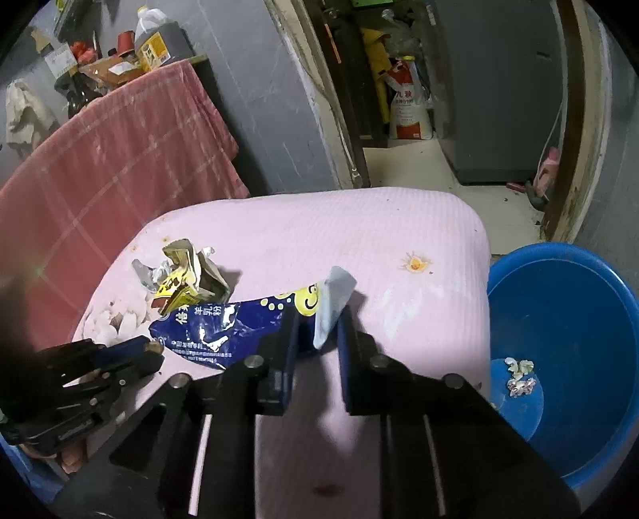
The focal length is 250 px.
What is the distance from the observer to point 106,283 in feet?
0.83

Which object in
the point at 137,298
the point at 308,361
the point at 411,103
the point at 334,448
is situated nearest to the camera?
the point at 334,448

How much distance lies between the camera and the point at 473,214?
15.8cm

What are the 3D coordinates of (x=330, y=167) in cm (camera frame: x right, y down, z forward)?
(4.2, -22.3, 61.1)

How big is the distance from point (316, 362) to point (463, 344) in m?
0.07

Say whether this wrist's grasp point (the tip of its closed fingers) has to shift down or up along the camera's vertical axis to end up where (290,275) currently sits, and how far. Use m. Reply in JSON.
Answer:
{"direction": "up", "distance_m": 0.022}

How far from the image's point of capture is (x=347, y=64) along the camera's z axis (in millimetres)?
959

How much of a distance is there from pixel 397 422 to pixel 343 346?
0.04 m

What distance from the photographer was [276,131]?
1.839ft

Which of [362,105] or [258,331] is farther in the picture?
[362,105]

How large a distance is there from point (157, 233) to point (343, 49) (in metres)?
1.22

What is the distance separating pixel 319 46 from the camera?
0.40 m

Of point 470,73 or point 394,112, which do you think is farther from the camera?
point 394,112

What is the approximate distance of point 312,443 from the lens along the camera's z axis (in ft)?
0.28

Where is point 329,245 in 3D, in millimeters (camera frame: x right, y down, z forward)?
(10, -6, 168)

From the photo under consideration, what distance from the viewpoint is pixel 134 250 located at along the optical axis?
10.49 inches

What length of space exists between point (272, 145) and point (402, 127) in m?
0.97

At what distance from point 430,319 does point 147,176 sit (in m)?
0.47

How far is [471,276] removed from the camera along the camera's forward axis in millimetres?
121

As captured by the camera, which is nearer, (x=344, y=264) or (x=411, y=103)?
(x=344, y=264)

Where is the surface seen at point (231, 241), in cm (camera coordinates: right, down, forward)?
(-7.8, -1.1, 22.0)

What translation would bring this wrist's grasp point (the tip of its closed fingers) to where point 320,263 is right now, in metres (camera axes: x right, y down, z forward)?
(0.003, -0.030, 0.030)

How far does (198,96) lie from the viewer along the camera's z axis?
1.378ft

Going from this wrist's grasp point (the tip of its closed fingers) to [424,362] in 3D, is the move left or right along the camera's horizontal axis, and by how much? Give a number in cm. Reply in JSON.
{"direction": "right", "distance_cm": 4.8}

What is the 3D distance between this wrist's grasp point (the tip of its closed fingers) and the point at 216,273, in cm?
7.8

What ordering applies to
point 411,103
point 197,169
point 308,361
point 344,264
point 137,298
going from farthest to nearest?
point 411,103 → point 197,169 → point 137,298 → point 344,264 → point 308,361

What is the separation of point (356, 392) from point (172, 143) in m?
0.51
